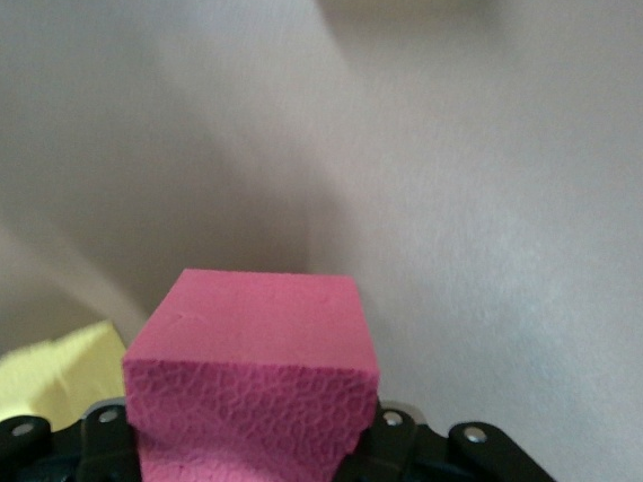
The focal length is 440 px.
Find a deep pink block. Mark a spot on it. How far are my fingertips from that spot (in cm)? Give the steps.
Where the fingertips would meet: pixel (262, 390), depth ≈ 16.4 cm
Deep pink block: pixel (253, 373), depth ≈ 10.4 cm
Ahead = object depth − fingertip depth = 10.4 − 16.4 = -6.0 cm
Right of the fingertips ≈ 0.2 cm
Down from the fingertips ≈ -2.7 cm
Total distance = √(ahead² + right² + down²) = √((-6.0)² + 0.2² + (-2.7)²) = 6.6 cm
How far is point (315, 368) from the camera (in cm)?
10.3
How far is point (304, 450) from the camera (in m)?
0.11
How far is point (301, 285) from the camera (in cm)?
15.1
